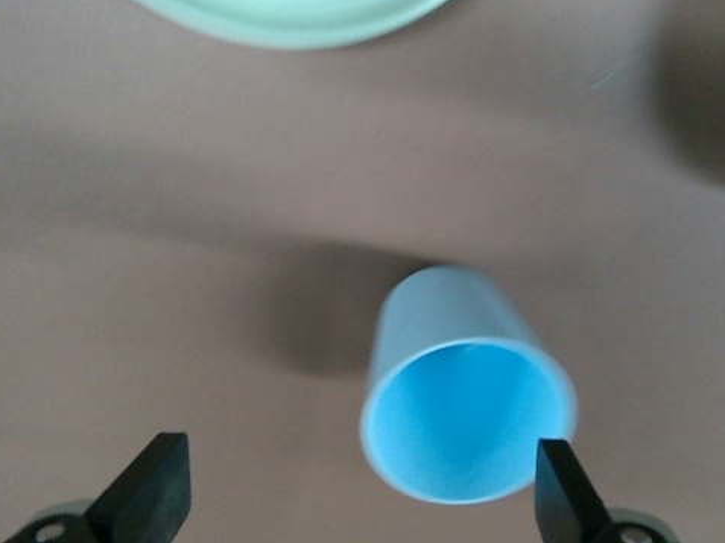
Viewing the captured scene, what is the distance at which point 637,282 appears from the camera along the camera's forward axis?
289 millimetres

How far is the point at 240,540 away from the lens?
0.361 metres

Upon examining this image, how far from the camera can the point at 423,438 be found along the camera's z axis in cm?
25.9

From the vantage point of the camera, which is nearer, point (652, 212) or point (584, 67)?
point (584, 67)

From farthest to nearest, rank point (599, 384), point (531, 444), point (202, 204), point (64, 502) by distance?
point (64, 502) > point (599, 384) > point (202, 204) > point (531, 444)

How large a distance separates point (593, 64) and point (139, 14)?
189 mm

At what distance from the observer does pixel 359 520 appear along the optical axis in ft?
1.168

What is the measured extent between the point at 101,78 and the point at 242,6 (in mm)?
70

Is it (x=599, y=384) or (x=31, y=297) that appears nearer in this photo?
(x=31, y=297)

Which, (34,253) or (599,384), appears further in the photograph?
(599,384)

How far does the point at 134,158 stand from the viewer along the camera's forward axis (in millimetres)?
260

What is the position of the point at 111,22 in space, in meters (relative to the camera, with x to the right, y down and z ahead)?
(-0.100, -0.099, 0.236)

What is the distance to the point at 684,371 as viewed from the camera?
31.3 cm

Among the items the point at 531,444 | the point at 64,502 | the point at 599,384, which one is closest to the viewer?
the point at 531,444

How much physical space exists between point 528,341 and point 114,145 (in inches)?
7.50

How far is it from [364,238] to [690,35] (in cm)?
16.8

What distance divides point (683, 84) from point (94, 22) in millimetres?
248

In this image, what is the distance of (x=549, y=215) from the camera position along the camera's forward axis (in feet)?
0.896

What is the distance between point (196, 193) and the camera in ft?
0.877

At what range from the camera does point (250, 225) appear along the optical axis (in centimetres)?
27.4

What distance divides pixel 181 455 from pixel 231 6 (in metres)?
0.162

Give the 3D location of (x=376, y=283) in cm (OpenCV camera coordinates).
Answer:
(0.7, 0.6, 28.8)

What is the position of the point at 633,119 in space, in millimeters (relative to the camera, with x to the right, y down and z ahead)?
(121, -68, 253)
